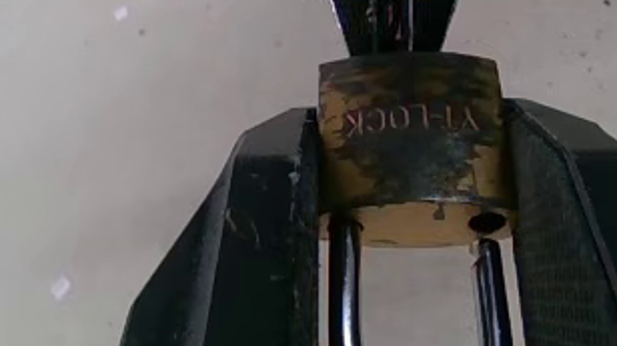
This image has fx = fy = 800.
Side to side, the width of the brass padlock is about 2.1 cm.
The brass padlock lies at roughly 9.0 cm from the camera.
